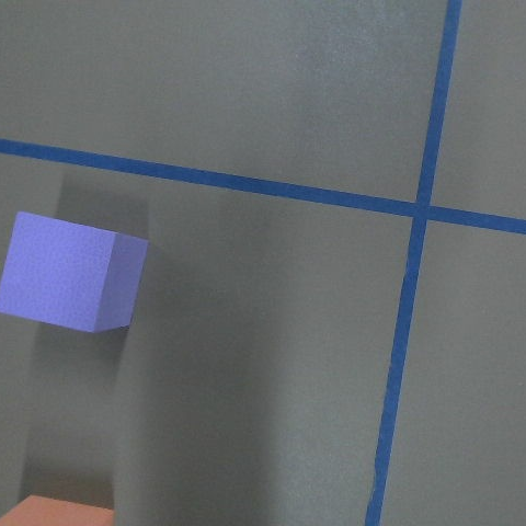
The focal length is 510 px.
Measure the width of the purple block seen at (71, 274) from the image.
[A] 13.2 centimeters
[B] 8.0 centimeters
[B]
